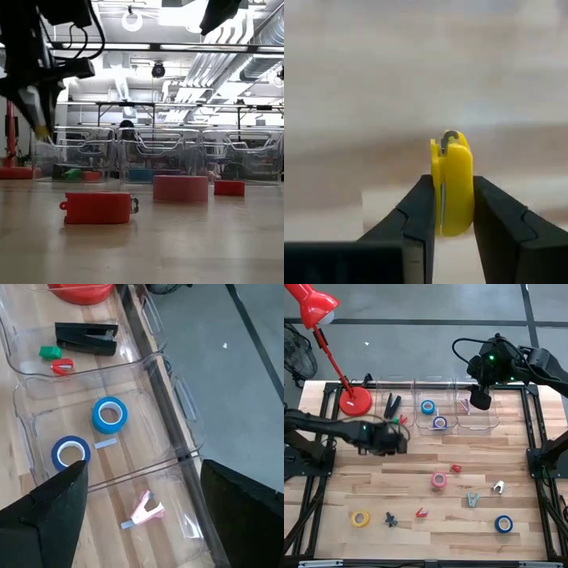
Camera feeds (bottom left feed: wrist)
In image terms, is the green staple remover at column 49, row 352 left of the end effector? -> Yes.
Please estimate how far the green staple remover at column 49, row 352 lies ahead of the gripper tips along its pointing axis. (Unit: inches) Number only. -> 15.2
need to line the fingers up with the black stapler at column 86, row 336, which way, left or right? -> left
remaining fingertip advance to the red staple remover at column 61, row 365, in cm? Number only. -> 38.2
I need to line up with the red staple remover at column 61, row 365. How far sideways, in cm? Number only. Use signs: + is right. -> -12.6
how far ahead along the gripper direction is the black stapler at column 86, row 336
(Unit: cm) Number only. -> 41.6
